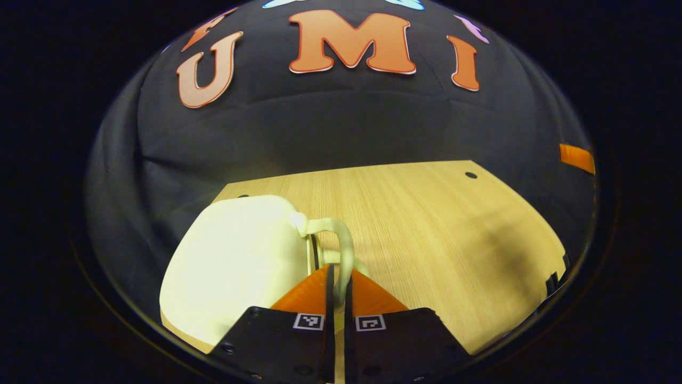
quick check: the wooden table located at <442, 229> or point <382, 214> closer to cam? The wooden table located at <442, 229> sits closer.
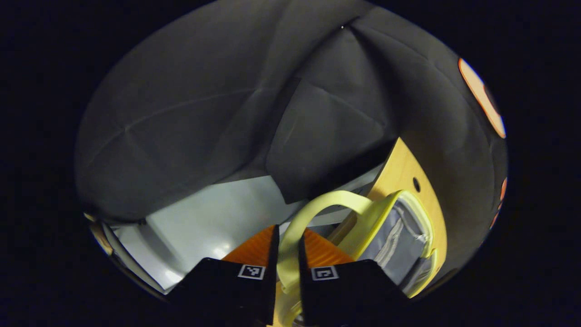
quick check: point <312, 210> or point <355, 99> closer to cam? Point <312, 210> sits closer.
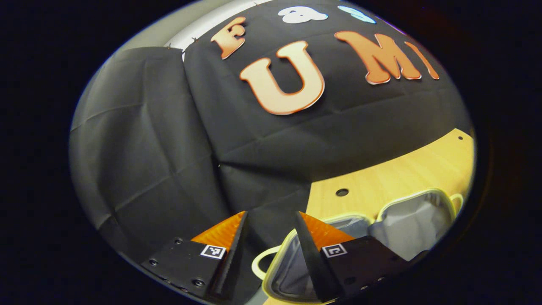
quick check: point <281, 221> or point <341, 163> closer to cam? Point <341, 163> sits closer.
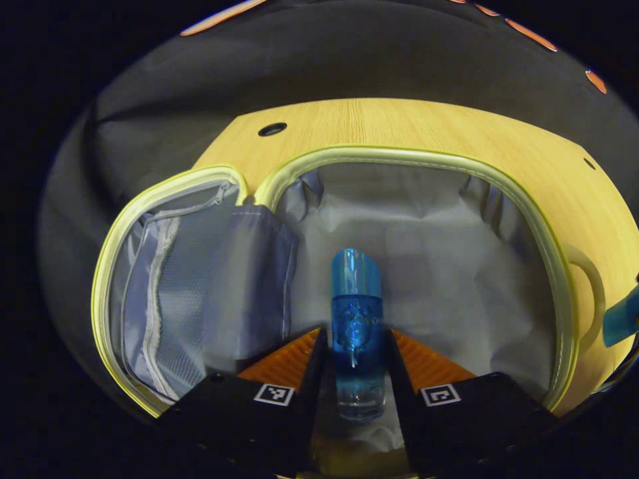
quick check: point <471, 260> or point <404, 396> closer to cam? Point <404, 396> sits closer.
